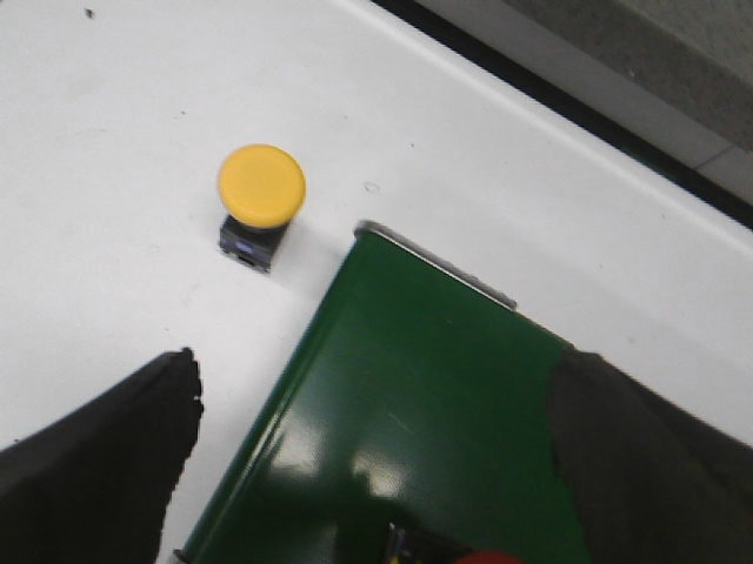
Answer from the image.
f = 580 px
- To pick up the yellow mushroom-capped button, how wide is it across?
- The width of the yellow mushroom-capped button is 3.6 cm.
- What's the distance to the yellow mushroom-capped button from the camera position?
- In camera coordinates, the yellow mushroom-capped button has a depth of 25.0 cm.
